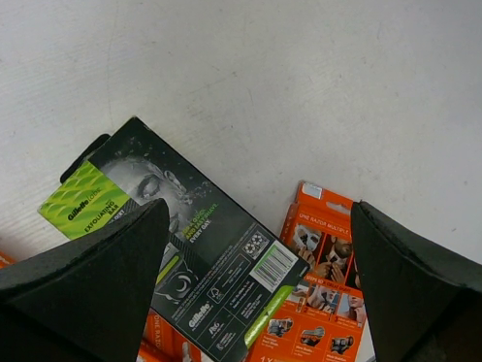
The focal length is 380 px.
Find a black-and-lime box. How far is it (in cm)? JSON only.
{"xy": [227, 273], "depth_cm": 27.7}
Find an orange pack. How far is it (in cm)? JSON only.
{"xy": [305, 352], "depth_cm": 33.4}
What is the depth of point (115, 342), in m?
0.099
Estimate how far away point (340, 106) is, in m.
0.406
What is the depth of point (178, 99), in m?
0.357
